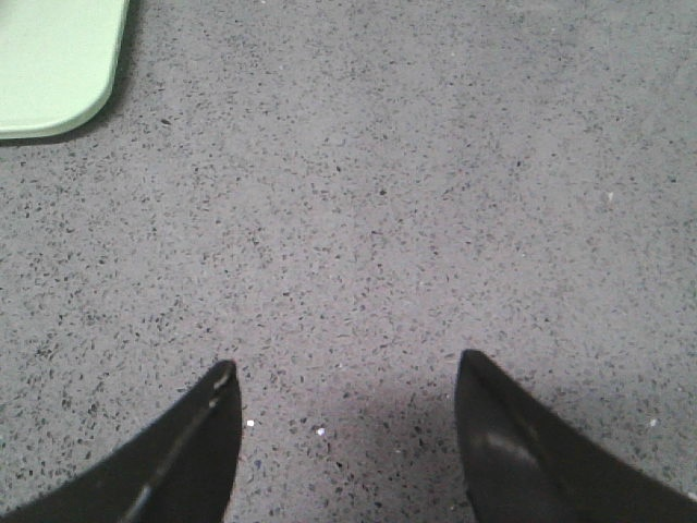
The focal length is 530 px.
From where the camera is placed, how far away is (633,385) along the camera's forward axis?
0.222 meters

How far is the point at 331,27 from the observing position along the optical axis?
0.335m

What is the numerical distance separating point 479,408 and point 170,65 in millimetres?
288

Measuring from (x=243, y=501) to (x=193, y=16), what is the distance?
28.3 centimetres

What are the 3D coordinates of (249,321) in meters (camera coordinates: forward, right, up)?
(0.236, -0.042, -0.032)

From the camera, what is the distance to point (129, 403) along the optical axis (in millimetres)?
218

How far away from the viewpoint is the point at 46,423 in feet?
0.703

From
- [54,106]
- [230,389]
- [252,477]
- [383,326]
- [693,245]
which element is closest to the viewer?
[230,389]

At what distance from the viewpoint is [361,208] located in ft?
0.874

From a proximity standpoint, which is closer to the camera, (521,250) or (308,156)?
(521,250)

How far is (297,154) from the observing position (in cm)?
28.4

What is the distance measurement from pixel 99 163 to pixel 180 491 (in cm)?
24.2

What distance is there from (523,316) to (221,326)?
0.435ft

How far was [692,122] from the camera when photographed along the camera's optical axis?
29.5 cm

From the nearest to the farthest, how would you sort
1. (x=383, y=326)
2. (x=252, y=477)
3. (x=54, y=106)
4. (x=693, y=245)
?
1. (x=252, y=477)
2. (x=383, y=326)
3. (x=693, y=245)
4. (x=54, y=106)

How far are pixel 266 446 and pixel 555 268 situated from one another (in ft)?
0.494

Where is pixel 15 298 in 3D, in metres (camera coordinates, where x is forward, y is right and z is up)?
(0.241, -0.147, -0.022)

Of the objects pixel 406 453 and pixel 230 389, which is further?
pixel 406 453

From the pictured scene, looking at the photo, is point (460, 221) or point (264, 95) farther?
point (264, 95)

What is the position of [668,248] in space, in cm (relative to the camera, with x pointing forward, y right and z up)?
(25.5, 15.2, 0.0)

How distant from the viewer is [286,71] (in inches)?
12.43

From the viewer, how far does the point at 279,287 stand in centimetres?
24.5

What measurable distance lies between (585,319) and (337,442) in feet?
0.395
